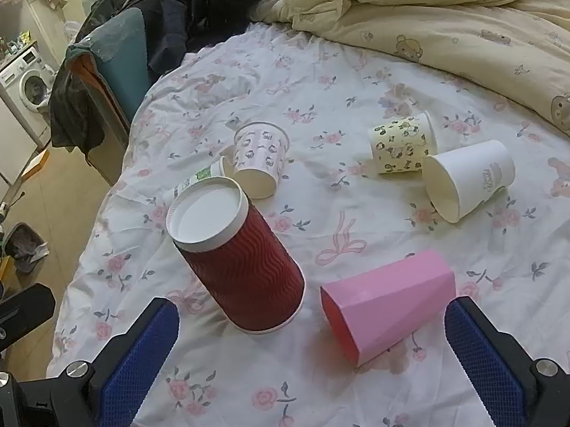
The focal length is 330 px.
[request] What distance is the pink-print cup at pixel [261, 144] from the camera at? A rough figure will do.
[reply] Approximately 36 centimetres
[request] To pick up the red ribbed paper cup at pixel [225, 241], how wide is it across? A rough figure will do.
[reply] Approximately 6 centimetres
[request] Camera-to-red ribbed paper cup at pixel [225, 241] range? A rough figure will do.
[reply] Approximately 20 centimetres
